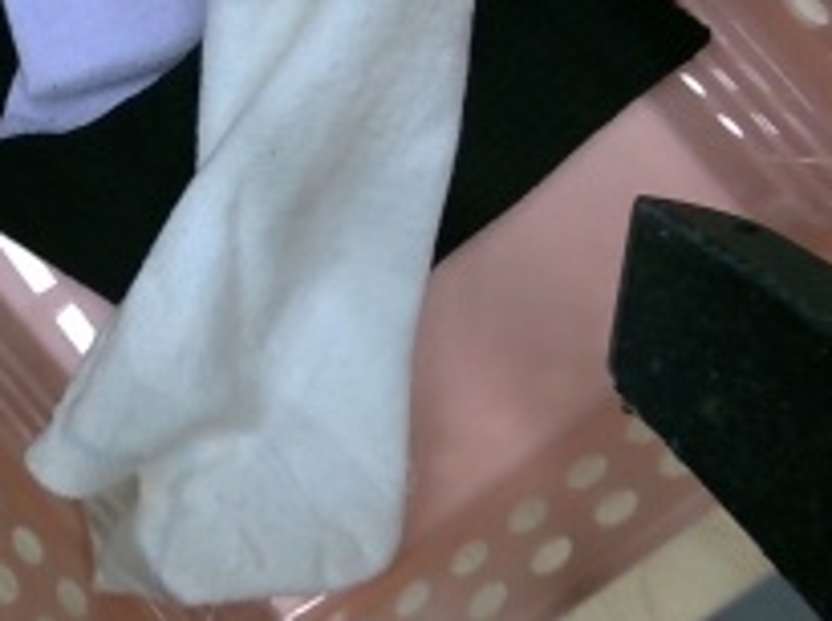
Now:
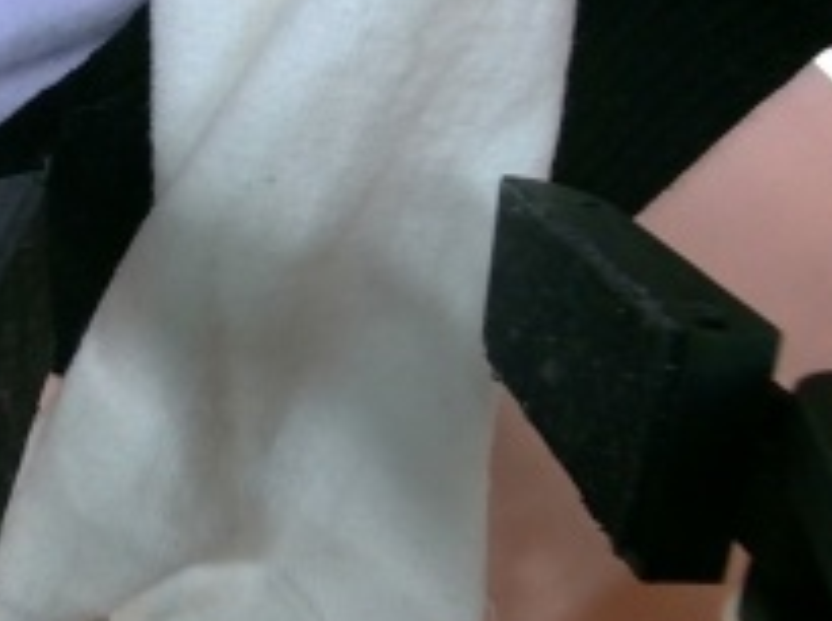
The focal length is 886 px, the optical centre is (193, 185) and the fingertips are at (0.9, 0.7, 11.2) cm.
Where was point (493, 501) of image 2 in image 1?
[413, 390]
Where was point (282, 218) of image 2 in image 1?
[280, 178]
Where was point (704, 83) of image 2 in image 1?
[556, 115]
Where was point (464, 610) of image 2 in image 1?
[393, 470]
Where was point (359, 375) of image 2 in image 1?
[326, 296]
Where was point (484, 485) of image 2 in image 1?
[408, 378]
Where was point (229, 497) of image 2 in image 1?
[235, 376]
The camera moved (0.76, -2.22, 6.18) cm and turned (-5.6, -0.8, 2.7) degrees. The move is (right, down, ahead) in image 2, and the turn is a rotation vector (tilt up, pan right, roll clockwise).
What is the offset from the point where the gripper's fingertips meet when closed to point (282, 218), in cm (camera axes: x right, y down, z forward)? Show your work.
Match in image 1: (280, 178)
Lens distortion: small
Without the rotation = (280, 178) rotated by (5.6, 0.8, -2.7) degrees = (291, 87)
Disparity in y = 87 − 218 = -131 px
Pixels from centre = 87 − 185 = -98 px
Depth = (focal length × move down − pixels from centre × move ahead) / disparity = (886 × (-2.22) − (-98) × 6.18) / (-131) = (-1966.92 − (-605.64)) / (-131) = -1361.28 / (-131) = 10.4 cm
Right of the camera = (x − centre x) × depth / focal length = (282 − 193) × 10.4 / 886 = 1.0 cm
Down from the camera = (y − centre y) × depth / focal length = (218 − 185) × 10.4 / 886 = 0.4 cm
From the fingertips = (right, down, depth) − fingertips = (1.0, 0.4, 10.4) − (0.9, 0.7, 11.2) = (0.1, -0.3, -0.8) cm
Is that point where the fingertips would close? yes
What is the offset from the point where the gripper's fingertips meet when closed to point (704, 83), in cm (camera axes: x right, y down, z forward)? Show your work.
Match in image 1: (556, 115)
Lens distortion: small
Without the rotation = (556, 115) rotated by (5.6, 0.8, -2.7) degrees = (570, 8)
Disparity in x = 570 − 704 = -134 px
Pixels from centre = 570 − 193 = 377 px
Depth = (focal length × move right − pixels from centre × move ahead) / disparity = (886 × 0.76 − 377 × 6.18) / (-134) = (673.36 − 2329.86) / (-134) = -1656.5 / (-134) = 12.4 cm
Right of the camera = (x − centre x) × depth / focal length = (704 − 193) × 12.4 / 886 = 7.2 cm
Down from the camera = (y − centre y) × depth / focal length = (83 − 185) × 12.4 / 886 = -1.4 cm
From the fingertips = (right, down, depth) − fingertips = (7.2, -1.4, 12.4) − (0.9, 0.7, 11.2) = (6.3, -2.1, 1.2) cm
Is that point where the fingertips would close? no
